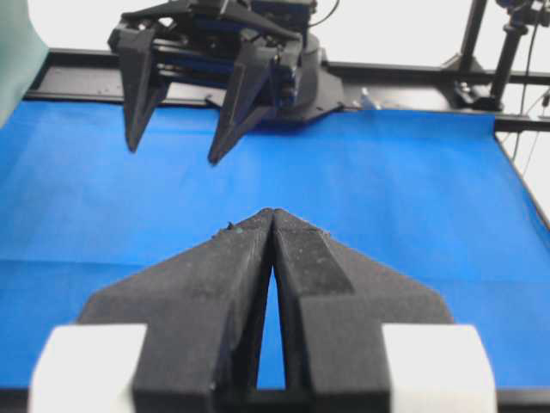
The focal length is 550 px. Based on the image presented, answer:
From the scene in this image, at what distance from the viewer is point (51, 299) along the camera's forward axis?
0.47 metres

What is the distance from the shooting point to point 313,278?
0.07 metres

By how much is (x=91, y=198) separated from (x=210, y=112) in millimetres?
235

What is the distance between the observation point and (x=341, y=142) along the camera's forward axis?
702 millimetres

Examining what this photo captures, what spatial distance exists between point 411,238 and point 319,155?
0.557ft

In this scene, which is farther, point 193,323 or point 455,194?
point 455,194

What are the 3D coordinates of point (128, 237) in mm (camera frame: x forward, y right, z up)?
(541, -135, -34)

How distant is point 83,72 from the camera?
82.5cm

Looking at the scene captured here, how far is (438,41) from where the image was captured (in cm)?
102.1

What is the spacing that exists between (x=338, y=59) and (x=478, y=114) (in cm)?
30.4

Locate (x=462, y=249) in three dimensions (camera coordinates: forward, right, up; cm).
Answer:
(55.3, 20.0, -4.7)

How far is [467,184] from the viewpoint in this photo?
645 millimetres

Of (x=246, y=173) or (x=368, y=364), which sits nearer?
(x=368, y=364)

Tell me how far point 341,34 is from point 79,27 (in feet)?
1.57

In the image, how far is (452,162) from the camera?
683 mm

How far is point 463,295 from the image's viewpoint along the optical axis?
50.4 centimetres

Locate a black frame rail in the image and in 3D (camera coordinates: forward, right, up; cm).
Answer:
(412, 72), at (87.0, 23.5, 20.7)

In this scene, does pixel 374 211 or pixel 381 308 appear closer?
pixel 381 308
